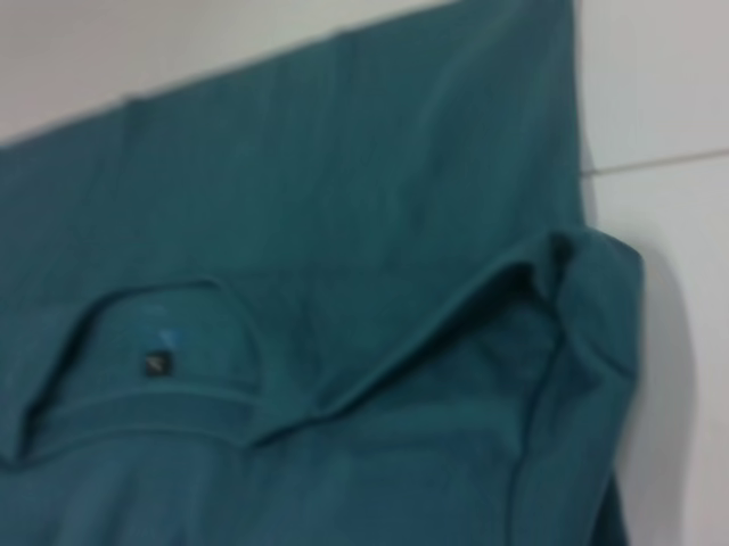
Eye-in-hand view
Query: Quick one: depth of the blue shirt at [343, 228]?
[A] 20.0 cm [B] 39.5 cm
Result: B
Query: Between point [707, 192] and point [696, 413], which is nearer the lens?
[A] point [707, 192] [B] point [696, 413]
Result: B
Query: Estimate the camera's range to point [448, 152].
[A] 39.5 cm [B] 24.4 cm
Result: A
Query: How far back is point [584, 171] relative to point [492, 423], as seen by the camera?
[A] 6.1 cm [B] 3.8 cm [C] 9.9 cm
Result: A
